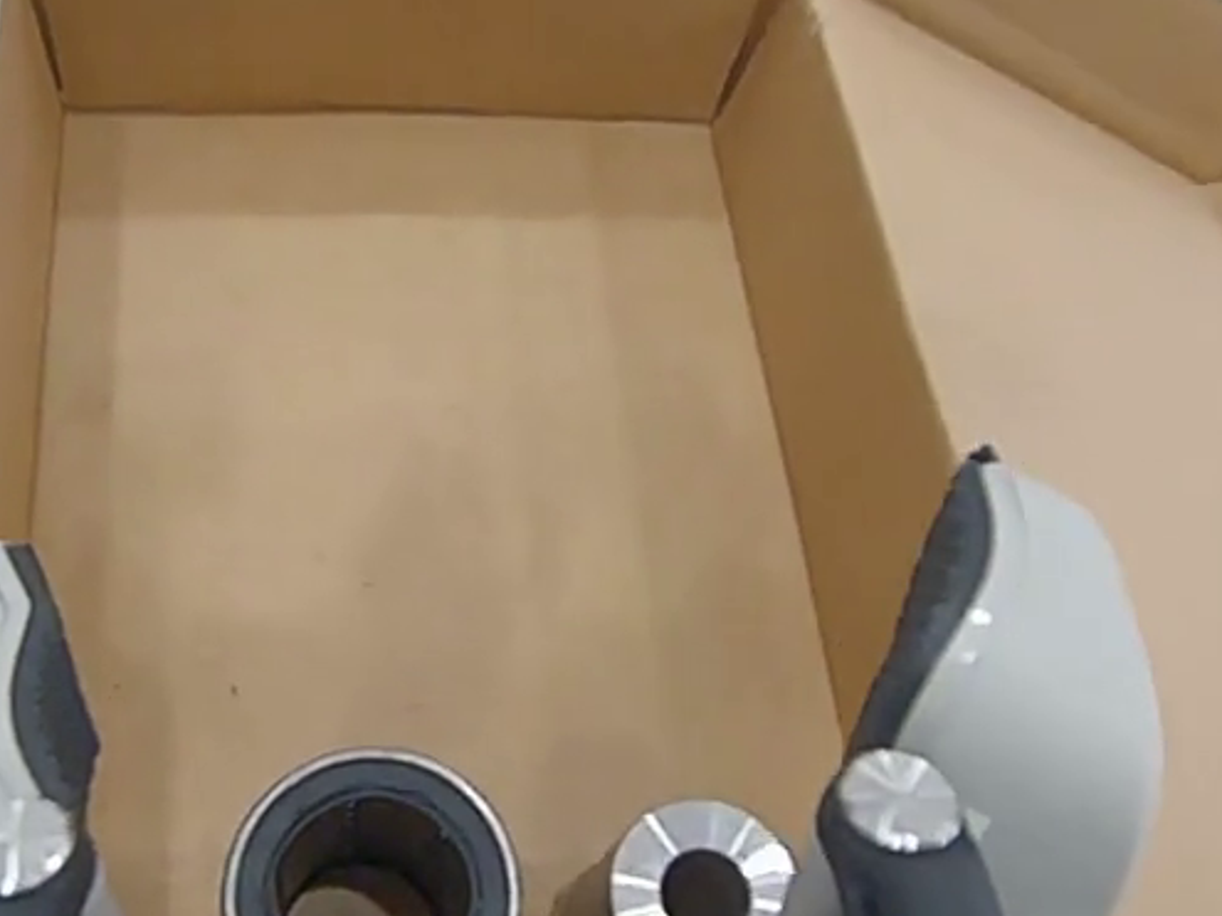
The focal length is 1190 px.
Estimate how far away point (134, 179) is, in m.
0.345
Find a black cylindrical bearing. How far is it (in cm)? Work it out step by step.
Position in the image: (398, 818)
Edges: (223, 903), (519, 903)
Span in pixels = 519 - 223 = 296 px
Physical span ≈ 5.1 cm
Depth = focal length * physical span / span in pixels = 1190 * 5.1 / 296 = 20.5 cm
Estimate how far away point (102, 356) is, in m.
0.320
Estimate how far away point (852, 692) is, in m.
0.297
